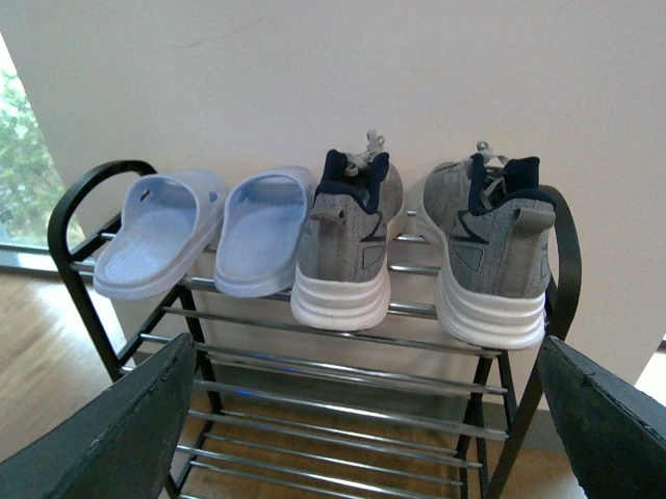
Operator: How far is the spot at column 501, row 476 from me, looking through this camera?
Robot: 47.3 cm.
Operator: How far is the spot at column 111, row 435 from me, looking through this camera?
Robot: 6.7 cm.
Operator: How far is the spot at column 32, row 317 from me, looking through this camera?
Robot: 109.9 cm.
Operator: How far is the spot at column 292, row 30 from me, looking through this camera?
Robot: 48.4 cm.
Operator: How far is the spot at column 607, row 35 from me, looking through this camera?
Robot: 43.2 cm.
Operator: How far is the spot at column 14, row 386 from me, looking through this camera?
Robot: 92.1 cm.
